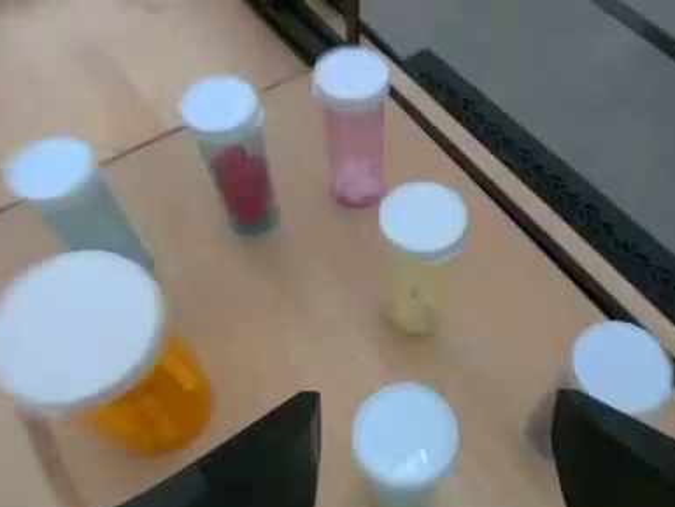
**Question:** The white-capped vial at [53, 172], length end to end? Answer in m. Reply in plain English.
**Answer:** That's around 0.064 m.

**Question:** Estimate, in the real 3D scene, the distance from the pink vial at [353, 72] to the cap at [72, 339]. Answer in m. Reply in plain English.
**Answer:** It's about 0.128 m.

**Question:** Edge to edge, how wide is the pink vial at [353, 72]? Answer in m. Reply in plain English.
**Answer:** Somewhere near 0.021 m.

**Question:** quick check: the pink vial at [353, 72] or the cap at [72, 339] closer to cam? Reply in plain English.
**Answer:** the cap

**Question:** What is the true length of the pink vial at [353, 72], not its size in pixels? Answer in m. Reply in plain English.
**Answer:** Roughly 0.064 m at its longest.

